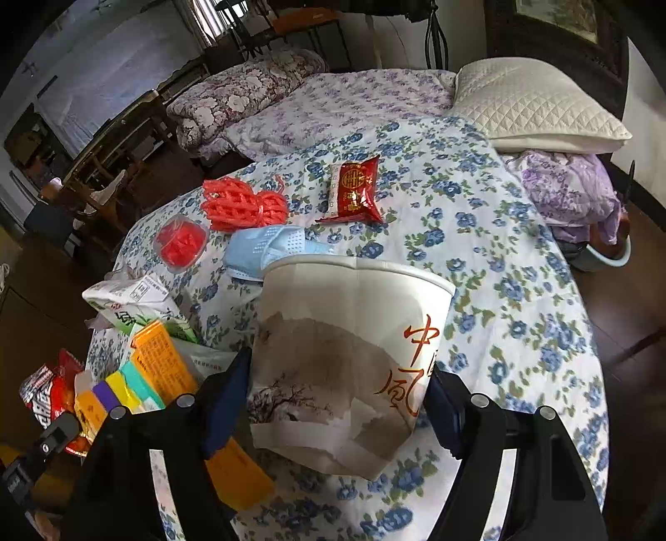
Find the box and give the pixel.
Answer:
[162,366]

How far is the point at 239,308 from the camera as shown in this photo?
0.167 m

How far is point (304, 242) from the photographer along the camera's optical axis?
0.478 feet

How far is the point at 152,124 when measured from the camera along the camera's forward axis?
160.4 cm

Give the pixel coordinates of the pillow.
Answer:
(536,104)

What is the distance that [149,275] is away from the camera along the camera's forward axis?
0.124m

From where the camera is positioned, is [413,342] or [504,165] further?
[504,165]

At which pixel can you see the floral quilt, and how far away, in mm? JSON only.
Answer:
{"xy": [478, 233], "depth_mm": 144}

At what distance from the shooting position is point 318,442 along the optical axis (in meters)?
0.079

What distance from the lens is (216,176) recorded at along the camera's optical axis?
133.6cm

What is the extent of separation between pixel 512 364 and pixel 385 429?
0.075 metres

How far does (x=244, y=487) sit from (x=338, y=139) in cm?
30.1

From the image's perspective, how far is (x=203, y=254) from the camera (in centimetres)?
20.8

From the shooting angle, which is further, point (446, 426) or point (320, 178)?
point (320, 178)

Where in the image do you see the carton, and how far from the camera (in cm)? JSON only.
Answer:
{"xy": [133, 304], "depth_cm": 11.0}

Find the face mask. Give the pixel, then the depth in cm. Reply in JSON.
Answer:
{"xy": [271, 246], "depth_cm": 13.9}

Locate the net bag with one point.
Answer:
(246, 204)

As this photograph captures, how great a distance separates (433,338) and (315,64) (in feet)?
4.874

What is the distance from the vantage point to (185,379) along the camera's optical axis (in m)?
0.102

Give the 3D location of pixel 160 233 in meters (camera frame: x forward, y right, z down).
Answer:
(0.200, -0.166, -0.048)

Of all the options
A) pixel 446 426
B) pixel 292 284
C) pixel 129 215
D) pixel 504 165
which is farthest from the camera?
pixel 129 215

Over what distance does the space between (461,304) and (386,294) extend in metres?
0.063

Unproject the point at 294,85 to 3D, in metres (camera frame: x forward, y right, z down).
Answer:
(0.987, -0.197, -0.993)
